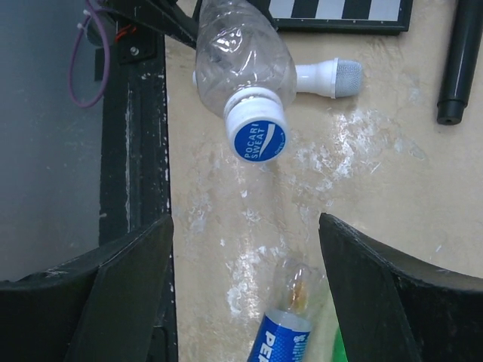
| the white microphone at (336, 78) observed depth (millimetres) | 358 |
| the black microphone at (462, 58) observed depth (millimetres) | 344 |
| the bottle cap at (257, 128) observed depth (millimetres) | 135 |
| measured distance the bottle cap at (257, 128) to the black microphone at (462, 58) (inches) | 13.6 |
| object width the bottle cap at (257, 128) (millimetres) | 27 |
